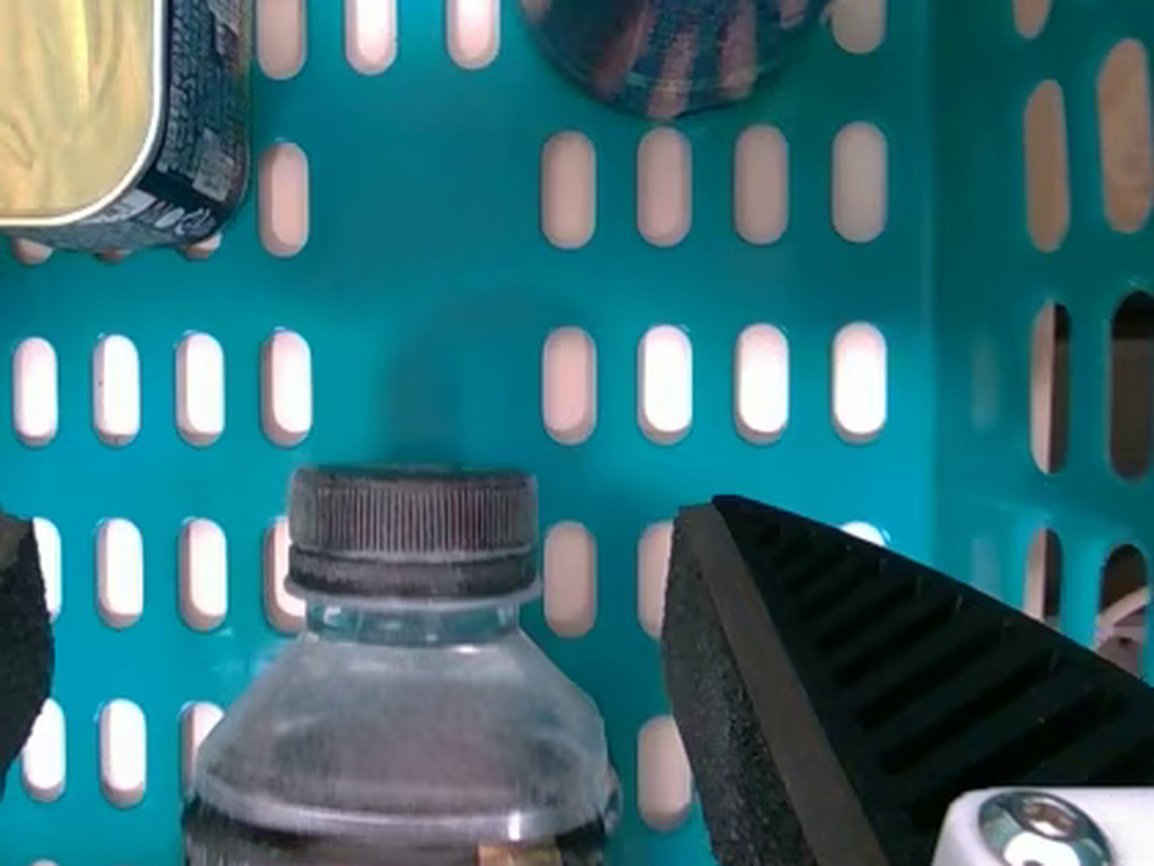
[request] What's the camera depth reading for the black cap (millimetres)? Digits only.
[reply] 157
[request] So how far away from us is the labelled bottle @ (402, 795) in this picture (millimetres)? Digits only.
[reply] 148
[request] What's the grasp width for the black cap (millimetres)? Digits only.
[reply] 19
